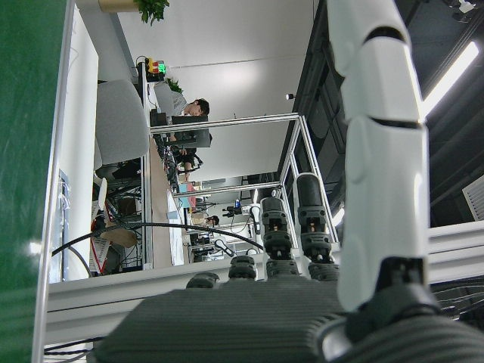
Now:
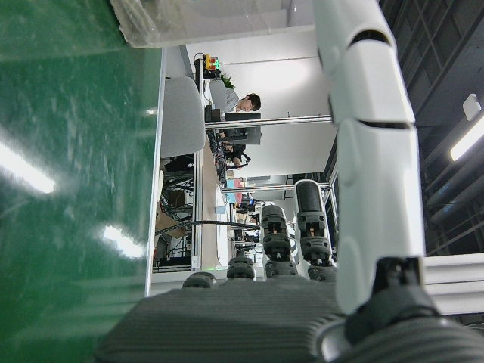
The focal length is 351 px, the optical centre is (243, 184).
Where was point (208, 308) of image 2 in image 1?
on the gripper
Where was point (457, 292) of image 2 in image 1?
hidden
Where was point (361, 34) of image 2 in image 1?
moved
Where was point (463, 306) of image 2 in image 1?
hidden
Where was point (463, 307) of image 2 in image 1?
hidden
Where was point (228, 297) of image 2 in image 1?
on the gripper
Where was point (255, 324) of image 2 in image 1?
on the gripper
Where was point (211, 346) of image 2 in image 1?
on the gripper
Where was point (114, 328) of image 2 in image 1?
on the gripper
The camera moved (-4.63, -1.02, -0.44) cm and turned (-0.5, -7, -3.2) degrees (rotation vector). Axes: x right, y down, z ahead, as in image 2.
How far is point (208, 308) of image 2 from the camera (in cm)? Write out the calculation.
Match in image 1: it moves with the camera, so can't triangulate
Depth ≈ 8.4 cm
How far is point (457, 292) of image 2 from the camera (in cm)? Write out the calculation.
Match in image 1: hidden, so can't triangulate
Depth ≈ 39.1 cm
